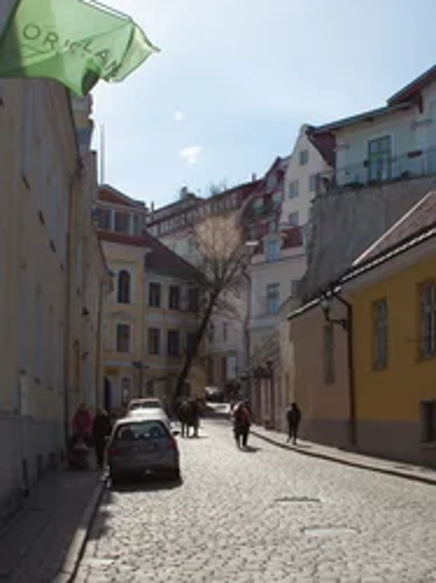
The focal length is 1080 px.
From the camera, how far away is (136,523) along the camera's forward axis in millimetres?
16459

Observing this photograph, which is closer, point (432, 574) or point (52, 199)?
point (432, 574)

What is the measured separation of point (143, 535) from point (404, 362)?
1500 cm

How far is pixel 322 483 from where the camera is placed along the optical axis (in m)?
22.6

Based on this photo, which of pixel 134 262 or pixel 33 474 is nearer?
pixel 33 474

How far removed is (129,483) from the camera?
24.4 metres

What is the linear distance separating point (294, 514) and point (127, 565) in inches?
199

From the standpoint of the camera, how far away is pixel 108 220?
73657mm

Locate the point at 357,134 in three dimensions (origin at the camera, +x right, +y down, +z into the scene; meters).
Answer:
(6.49, -7.30, 49.63)

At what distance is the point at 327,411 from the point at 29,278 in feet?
62.5

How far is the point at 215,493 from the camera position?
21.1 metres

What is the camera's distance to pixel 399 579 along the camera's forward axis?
10684 millimetres

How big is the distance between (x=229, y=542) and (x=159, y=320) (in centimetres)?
6587

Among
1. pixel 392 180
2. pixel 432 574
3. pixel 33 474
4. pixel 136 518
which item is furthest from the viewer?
pixel 392 180

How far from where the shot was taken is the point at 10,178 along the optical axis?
1676 cm

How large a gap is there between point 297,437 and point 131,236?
35076mm

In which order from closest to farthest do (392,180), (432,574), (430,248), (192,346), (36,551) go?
(432,574) < (36,551) < (430,248) < (392,180) < (192,346)

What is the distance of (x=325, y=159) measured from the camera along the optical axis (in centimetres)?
6805

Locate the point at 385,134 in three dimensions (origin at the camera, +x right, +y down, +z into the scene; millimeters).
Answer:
(7578, -7106, 48249)

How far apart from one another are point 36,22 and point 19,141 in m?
6.00

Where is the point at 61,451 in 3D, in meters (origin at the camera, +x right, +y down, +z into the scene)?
(-4.28, 4.38, 29.82)

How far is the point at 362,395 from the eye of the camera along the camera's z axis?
107 ft

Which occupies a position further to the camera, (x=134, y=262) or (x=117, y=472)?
(x=134, y=262)
